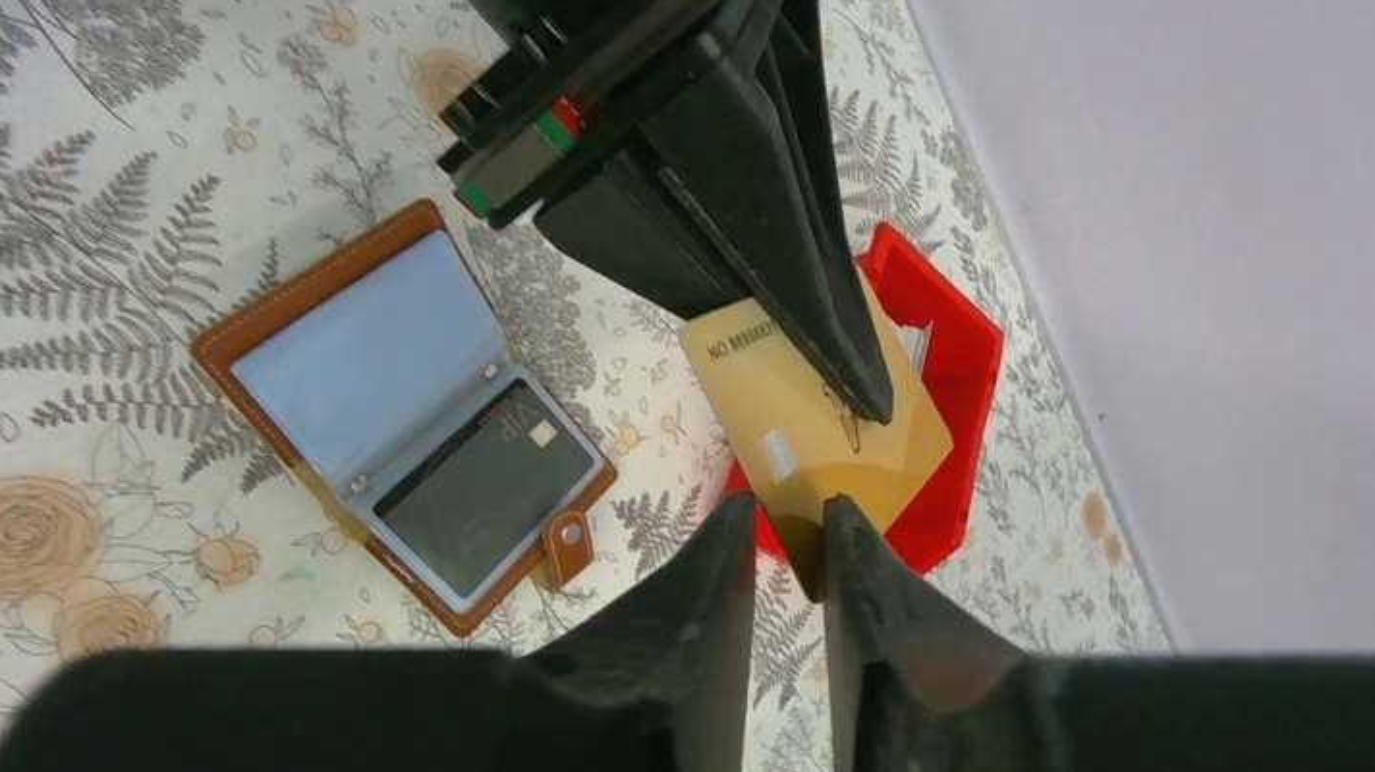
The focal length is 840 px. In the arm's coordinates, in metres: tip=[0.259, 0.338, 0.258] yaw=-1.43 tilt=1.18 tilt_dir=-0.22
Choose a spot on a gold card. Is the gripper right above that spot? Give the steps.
Gold card: at (815, 452)
Spot straight below the gripper: (396, 530)
Error right in the picture ~ 0.018 m
Error up in the picture ~ 0.012 m
Picture right, in the arm's axes = (cos(yaw), sin(yaw)) = (cos(-1.43), sin(-1.43)) = (0.140, -0.990)
Picture up, in the arm's axes = (-sin(yaw), cos(yaw)) = (0.990, 0.140)
Move = error right * picture right + error up * picture up = 0.018 * (0.140, -0.990) + 0.012 * (0.990, 0.140) = (0.014, -0.016) m
Goal = tip + move = (0.259, 0.338) + (0.014, -0.016) = (0.273, 0.322) m
Length of the move = sqrt(0.014**2 + (-0.016)**2) = 0.021 m
Lined up (within 0.02 m)? 0.021 >= 0.02, so no
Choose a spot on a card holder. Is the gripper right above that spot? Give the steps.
Card holder: at (450, 468)
Spot straight below the gripper: (396, 530)
Error right in the picture ~ 0.020 m
Error up in the picture ~ 0.026 m
Picture right, in the arm's axes = (cos(yaw), sin(yaw)) = (cos(-1.43), sin(-1.43)) = (0.140, -0.990)
Picture up, in the arm's axes = (-sin(yaw), cos(yaw)) = (0.990, 0.140)
Move = error right * picture right + error up * picture up = 0.020 * (0.140, -0.990) + 0.026 * (0.990, 0.140) = (0.029, -0.016) m
Goal = tip + move = (0.259, 0.338) + (0.029, -0.016) = (0.288, 0.322) m
Length of the move = sqrt(0.029**2 + (-0.016)**2) = 0.033 m
Lined up (within 0.02 m)? 0.033 >= 0.02, so no
